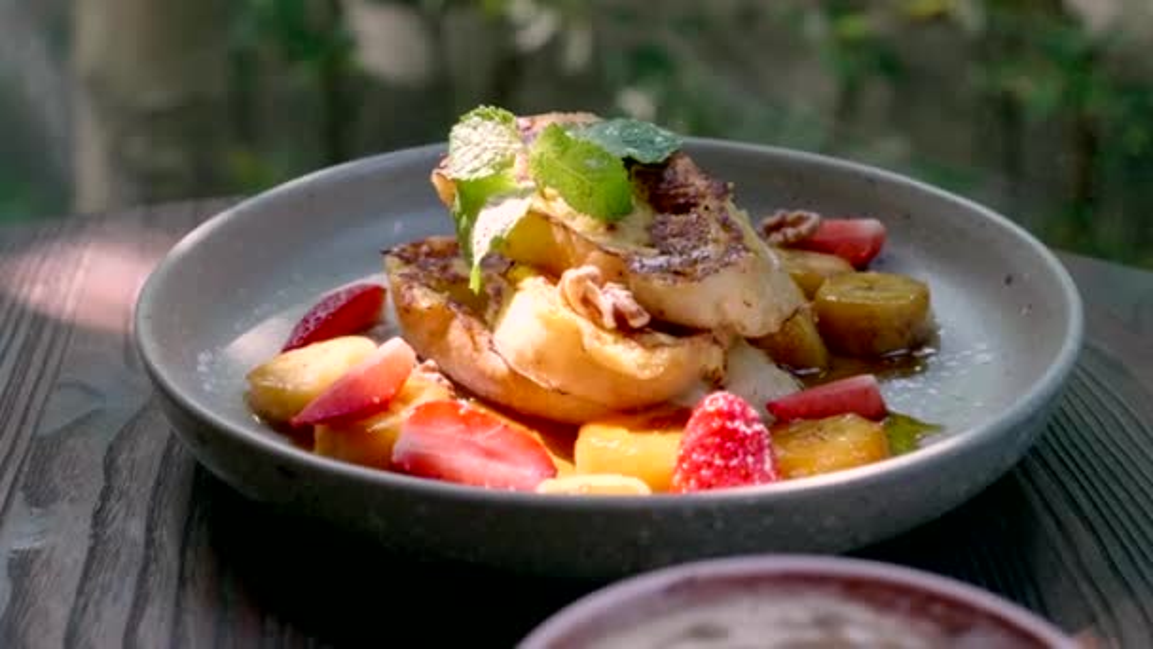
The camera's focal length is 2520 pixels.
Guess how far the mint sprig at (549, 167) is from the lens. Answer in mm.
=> 679 millimetres
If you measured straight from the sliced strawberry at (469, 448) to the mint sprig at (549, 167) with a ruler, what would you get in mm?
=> 107 millimetres
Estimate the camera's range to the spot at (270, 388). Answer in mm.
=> 656 millimetres
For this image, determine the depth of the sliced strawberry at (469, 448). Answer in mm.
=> 602 millimetres
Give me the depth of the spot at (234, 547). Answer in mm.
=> 604 millimetres
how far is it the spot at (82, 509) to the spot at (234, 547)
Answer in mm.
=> 46 millimetres
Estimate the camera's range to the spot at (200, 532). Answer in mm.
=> 612 millimetres
